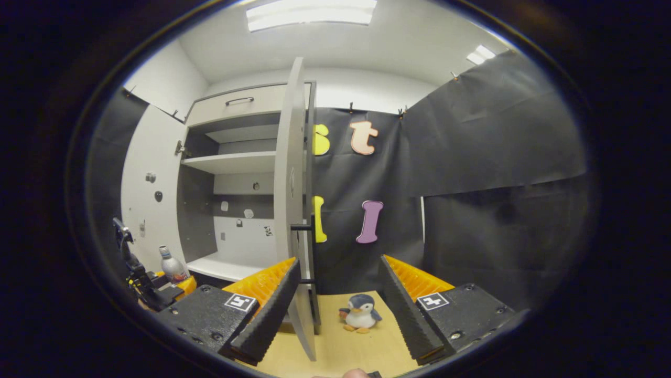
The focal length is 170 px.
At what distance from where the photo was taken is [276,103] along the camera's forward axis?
0.471 metres

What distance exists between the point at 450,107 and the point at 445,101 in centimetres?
7.2

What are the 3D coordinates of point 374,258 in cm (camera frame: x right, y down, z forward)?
(22.8, 47.5, 97.5)

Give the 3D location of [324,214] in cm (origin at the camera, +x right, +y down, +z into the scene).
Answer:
(-8.0, 14.9, 98.2)

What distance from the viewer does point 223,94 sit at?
1.466ft

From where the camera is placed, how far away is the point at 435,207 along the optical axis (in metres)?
0.805

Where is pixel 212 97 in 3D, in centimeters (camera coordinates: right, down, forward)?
(-50.8, -43.6, 43.4)

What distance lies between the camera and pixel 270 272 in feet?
0.368

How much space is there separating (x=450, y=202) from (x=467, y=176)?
18.4cm

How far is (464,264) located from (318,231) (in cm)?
83.5

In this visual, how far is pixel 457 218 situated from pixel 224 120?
3.601 feet

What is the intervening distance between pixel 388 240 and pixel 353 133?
2.713ft

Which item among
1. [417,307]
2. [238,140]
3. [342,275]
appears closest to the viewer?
[417,307]

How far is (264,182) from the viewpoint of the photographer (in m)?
0.737

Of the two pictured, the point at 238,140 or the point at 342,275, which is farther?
the point at 342,275

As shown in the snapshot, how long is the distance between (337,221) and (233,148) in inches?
28.79

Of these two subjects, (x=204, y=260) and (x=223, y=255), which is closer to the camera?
(x=204, y=260)

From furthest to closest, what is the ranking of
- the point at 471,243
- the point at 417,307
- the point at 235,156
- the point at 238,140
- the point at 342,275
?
the point at 342,275, the point at 238,140, the point at 471,243, the point at 235,156, the point at 417,307

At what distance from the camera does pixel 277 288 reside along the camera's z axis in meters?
0.091

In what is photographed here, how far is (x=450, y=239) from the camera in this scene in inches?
26.96

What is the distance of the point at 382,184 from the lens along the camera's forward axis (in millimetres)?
1034

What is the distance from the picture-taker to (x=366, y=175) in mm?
1040

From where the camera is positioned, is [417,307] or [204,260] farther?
[204,260]
